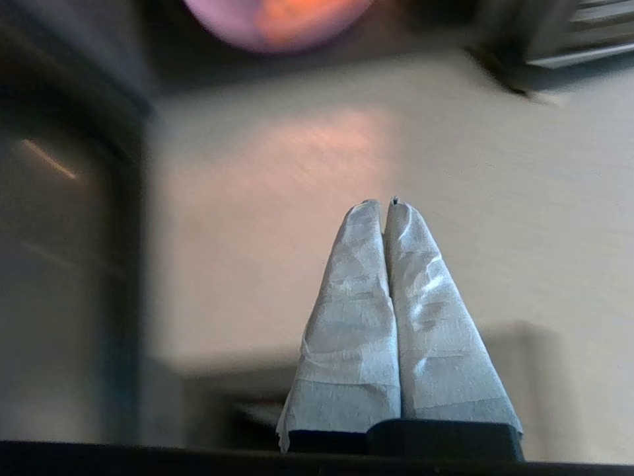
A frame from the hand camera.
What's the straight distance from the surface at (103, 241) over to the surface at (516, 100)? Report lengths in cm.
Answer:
About 43.6 cm
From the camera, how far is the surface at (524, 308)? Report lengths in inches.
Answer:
About 14.1 in
